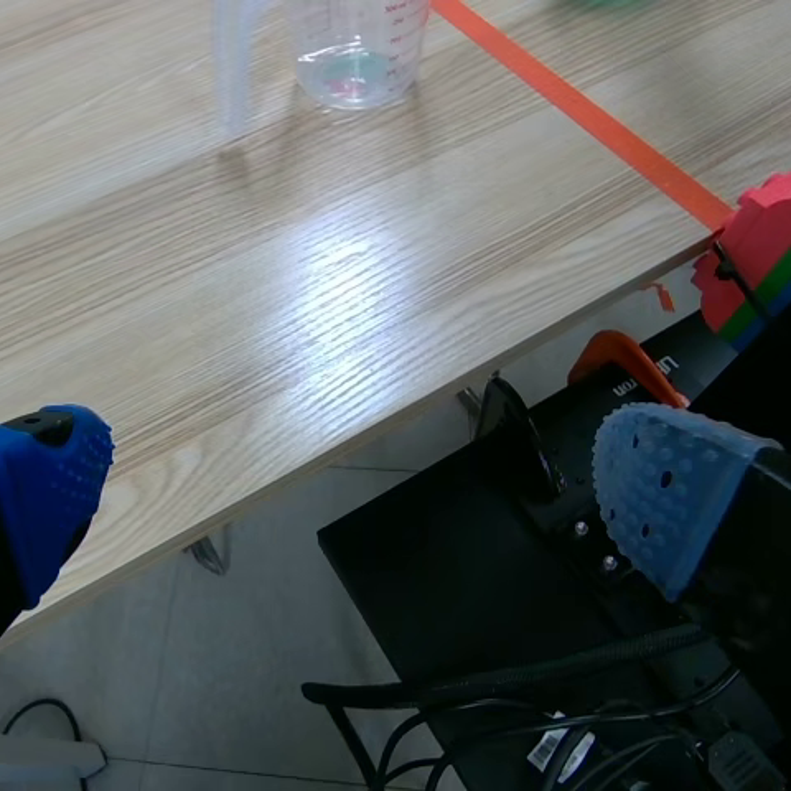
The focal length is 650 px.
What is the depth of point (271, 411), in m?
0.293
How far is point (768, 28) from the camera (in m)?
0.402
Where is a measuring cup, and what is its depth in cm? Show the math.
Position in the image: (356, 48)
Opposite edges: (295, 54), (419, 54)
Size in pixels = 419 - 295 = 124 px
Physical size ≈ 7.0 cm
Distance from the camera = focal length × physical size / size in pixels = 650 × 7.0 / 124 = 36.7 cm
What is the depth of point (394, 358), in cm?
30.3
